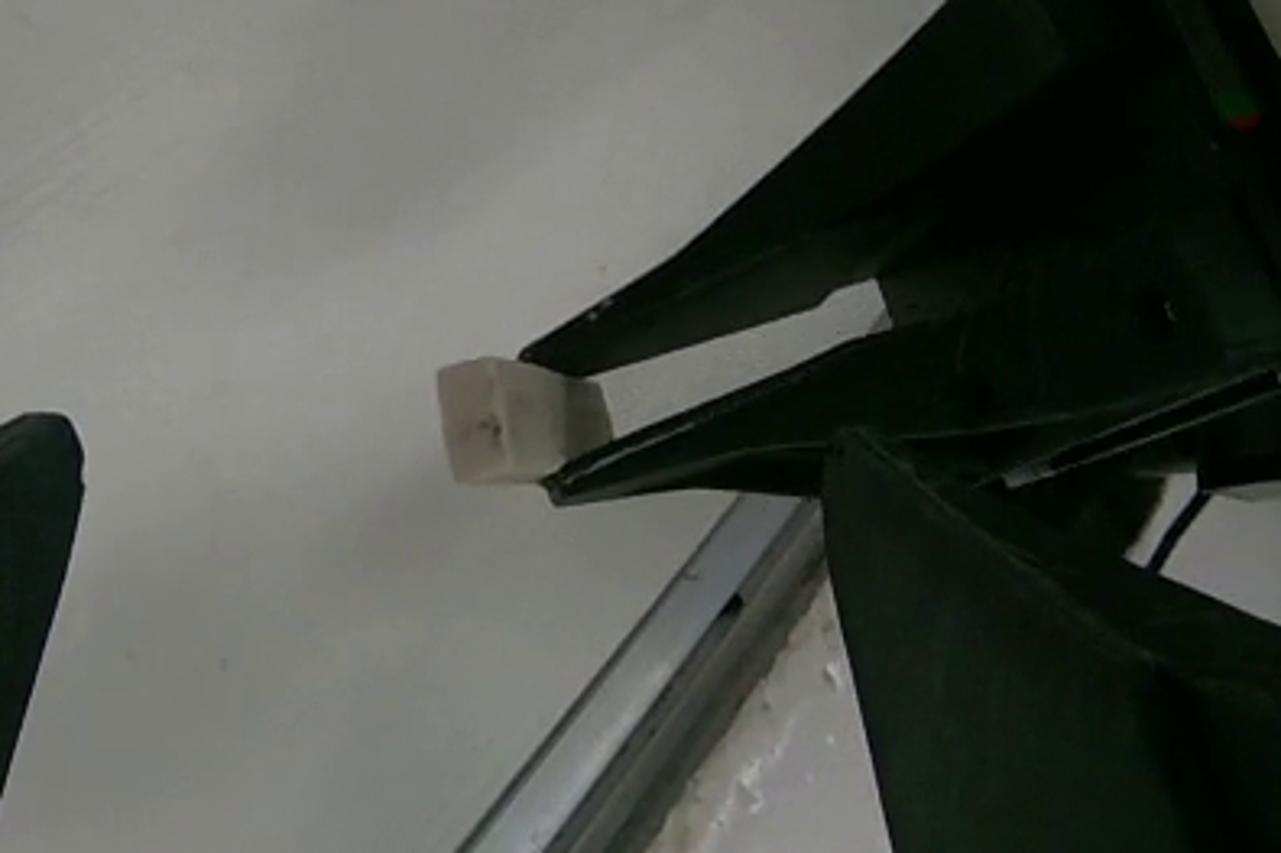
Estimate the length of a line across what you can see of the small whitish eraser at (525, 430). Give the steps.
Real size ≈ 2.0 cm
Opposite edges: (525, 364), (525, 481)
Size in the image = 481 − 364 = 117 px
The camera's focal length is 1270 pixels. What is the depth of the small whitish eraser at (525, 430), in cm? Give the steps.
Depth = focal length × real size / size in the image = 1270 × 2.0 / 117 = 21.7 cm
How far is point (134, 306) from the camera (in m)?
0.326
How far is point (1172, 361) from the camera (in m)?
0.167
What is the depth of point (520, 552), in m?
0.382
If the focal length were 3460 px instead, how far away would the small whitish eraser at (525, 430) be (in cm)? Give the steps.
Depth = focal length × real size / size in the image = 3460 × 2.0 / 117 = 59.1 cm
